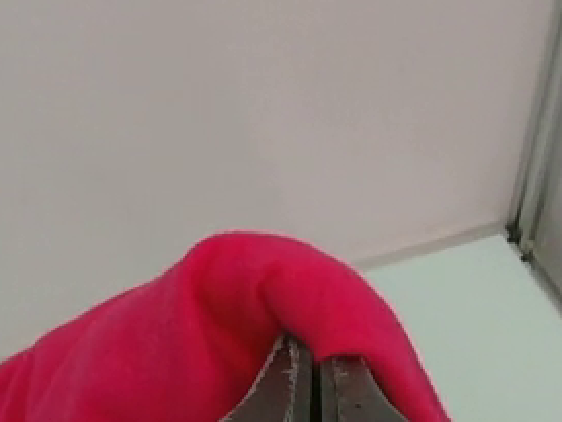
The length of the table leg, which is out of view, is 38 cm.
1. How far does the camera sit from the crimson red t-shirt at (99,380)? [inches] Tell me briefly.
6.0 inches or so.
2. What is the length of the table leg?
The length of the table leg is 38 cm.
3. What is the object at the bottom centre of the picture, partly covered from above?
It is a dark gripper.
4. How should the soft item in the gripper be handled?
It should be held firmly but gently so that the fabric is neither dropped nor torn.
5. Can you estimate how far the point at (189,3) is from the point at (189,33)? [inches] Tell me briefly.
Approximately 1.0 inches.
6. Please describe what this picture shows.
The picture shows a bright red piece of fabric draped over a dark gripper, with plain pale surfaces in the background.
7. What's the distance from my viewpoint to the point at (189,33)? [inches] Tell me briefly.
Around 23.4 inches.
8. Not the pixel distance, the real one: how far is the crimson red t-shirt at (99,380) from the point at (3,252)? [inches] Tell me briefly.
Around 21.9 inches.
